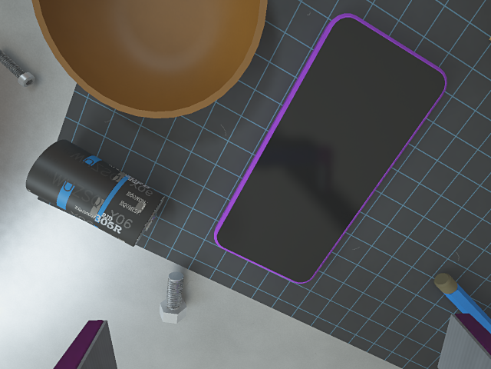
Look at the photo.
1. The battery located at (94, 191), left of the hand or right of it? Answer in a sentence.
For alignment with the battery located at (94, 191), the direction of travel is left.
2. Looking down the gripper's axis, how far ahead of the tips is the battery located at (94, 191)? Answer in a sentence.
Along the gripper's pointing direction, the battery located at (94, 191) lies ahead of the fingertips by 67 mm.
